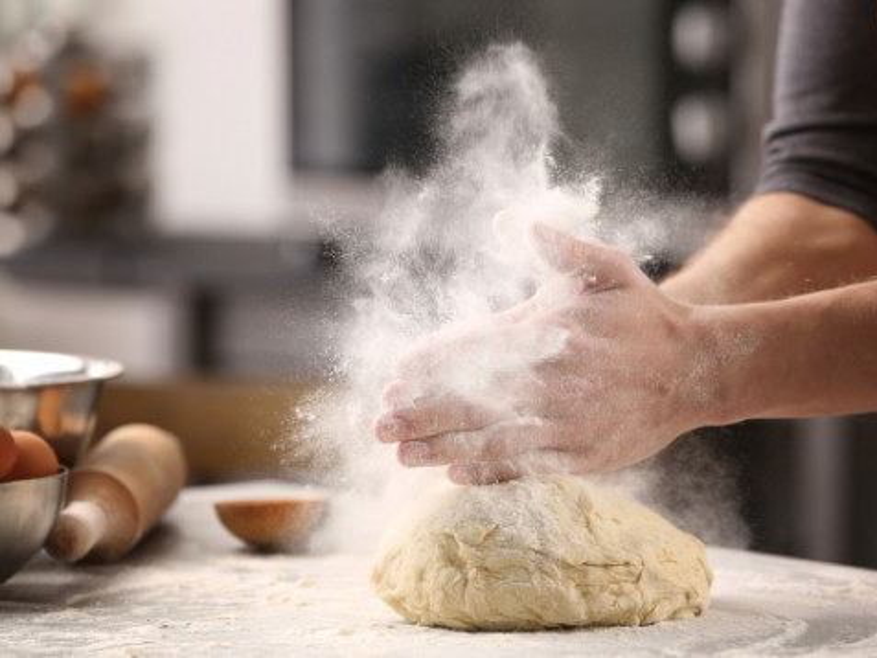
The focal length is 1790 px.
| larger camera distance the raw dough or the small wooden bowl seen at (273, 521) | the small wooden bowl |
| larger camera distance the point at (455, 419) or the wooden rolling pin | the wooden rolling pin |
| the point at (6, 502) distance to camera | 112cm |
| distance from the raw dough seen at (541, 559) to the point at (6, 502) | 34cm |
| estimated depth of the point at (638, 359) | 111cm |
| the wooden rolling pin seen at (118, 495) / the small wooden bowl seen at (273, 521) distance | 11cm |
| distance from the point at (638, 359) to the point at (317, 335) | 21cm |
